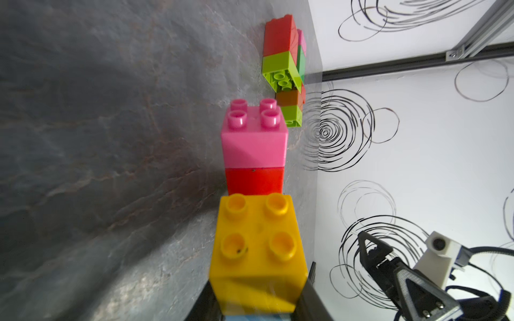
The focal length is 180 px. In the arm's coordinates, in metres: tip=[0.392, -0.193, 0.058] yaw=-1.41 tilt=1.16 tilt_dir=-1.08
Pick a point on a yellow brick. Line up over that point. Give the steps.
Yellow brick: pixel (257, 250)
Going straight down, the gripper lands at: (186, 240)
Offset right in the picture ≈ -0.021 m (measured in the arm's xy plane; from this camera angle, the point appears right of the landing spot)
Offset up in the picture ≈ 0.024 m (measured in the arm's xy plane; from this camera angle, the point appears below the landing spot)
Picture right, in the arm's axes = (cos(yaw), sin(yaw)) = (cos(-1.41), sin(-1.41)) = (0.160, -0.987)
Picture up, in the arm's axes = (-sin(yaw), cos(yaw)) = (0.987, 0.160)
Move = offset right × picture right + offset up × picture up = -0.021 × (0.160, -0.987) + 0.024 × (0.987, 0.160) = (0.020, 0.025) m
New position = tip + move = (0.392, -0.193) + (0.020, 0.025) = (0.412, -0.168) m
Distance to move = √(0.020² + 0.025²) = 0.032 m
Lined up already (within 0.02 m)? 0.032 ≥ 0.02, so no
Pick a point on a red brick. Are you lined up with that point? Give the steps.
Red brick: pixel (254, 180)
Going straight down, the gripper lands at: (186, 240)
Offset right in the picture ≈ 0.012 m
Offset up in the picture ≈ 0.039 m
Picture right, in the arm's axes = (cos(yaw), sin(yaw)) = (cos(-1.41), sin(-1.41)) = (0.160, -0.987)
Picture up, in the arm's axes = (-sin(yaw), cos(yaw)) = (0.987, 0.160)
Move = offset right × picture right + offset up × picture up = 0.012 × (0.160, -0.987) + 0.039 × (0.987, 0.160) = (0.040, -0.006) m
New position = tip + move = (0.392, -0.193) + (0.040, -0.006) = (0.432, -0.199) m
Distance to move = √(0.040² + (-0.006)²) = 0.040 m
Lined up (within 0.02 m)? 0.040 ≥ 0.02, so no
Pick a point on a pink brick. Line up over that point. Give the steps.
Pink brick: pixel (254, 142)
Going straight down, the gripper lands at: (186, 240)
Offset right in the picture ≈ 0.005 m
Offset up in the picture ≈ 0.060 m
Picture right, in the arm's axes = (cos(yaw), sin(yaw)) = (cos(-1.41), sin(-1.41)) = (0.160, -0.987)
Picture up, in the arm's axes = (-sin(yaw), cos(yaw)) = (0.987, 0.160)
Move = offset right × picture right + offset up × picture up = 0.005 × (0.160, -0.987) + 0.060 × (0.987, 0.160) = (0.060, 0.005) m
New position = tip + move = (0.392, -0.193) + (0.060, 0.005) = (0.452, -0.188) m
Distance to move = √(0.060² + 0.005²) = 0.060 m
Lined up already (within 0.02 m)? 0.060 ≥ 0.02, so no
